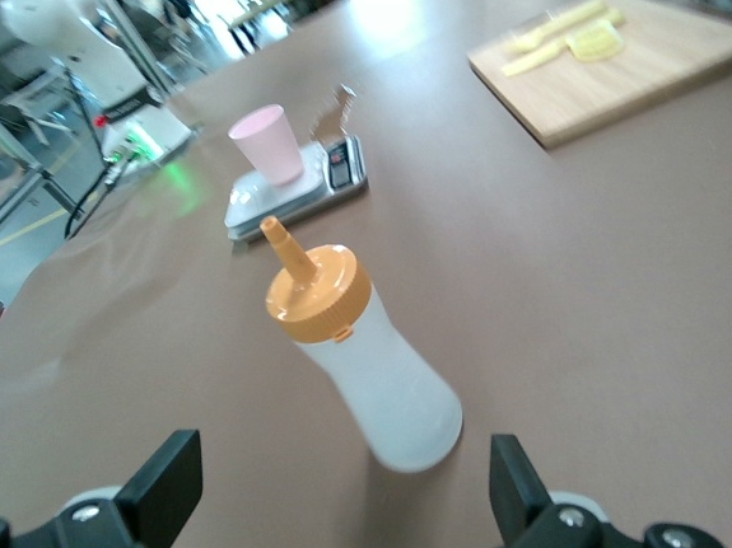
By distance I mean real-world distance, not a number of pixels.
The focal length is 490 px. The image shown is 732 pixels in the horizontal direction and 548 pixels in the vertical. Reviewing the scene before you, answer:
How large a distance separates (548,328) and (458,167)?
0.895 feet

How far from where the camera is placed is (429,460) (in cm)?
32.1

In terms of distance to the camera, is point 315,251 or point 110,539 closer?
point 110,539

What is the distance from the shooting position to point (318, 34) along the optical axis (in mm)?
1414

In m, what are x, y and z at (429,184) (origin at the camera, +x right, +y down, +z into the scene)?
(0.075, -0.105, 0.577)

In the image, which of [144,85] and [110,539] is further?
[144,85]

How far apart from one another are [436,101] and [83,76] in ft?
2.575

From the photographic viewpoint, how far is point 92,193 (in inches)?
45.73

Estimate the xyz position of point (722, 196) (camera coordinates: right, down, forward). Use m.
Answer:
(0.284, -0.062, 0.378)

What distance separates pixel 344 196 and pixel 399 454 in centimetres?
38.6

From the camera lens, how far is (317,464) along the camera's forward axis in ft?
1.200

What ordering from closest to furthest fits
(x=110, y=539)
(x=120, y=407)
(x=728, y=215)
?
(x=110, y=539), (x=728, y=215), (x=120, y=407)

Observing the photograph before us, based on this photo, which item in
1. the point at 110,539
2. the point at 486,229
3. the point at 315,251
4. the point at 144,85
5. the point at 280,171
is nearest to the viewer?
the point at 110,539

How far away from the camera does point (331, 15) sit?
1.550 metres

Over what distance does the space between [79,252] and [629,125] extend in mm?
918

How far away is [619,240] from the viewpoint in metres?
0.391

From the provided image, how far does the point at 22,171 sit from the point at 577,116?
6.920 feet

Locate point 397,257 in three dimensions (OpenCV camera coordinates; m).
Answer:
(0.033, -0.017, 0.503)

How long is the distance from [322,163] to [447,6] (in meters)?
0.640

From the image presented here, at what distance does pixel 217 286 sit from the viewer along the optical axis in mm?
619

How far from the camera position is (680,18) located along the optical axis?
57.2 centimetres

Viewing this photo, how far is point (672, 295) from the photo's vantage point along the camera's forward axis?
0.336 m

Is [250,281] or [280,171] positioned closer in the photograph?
[250,281]
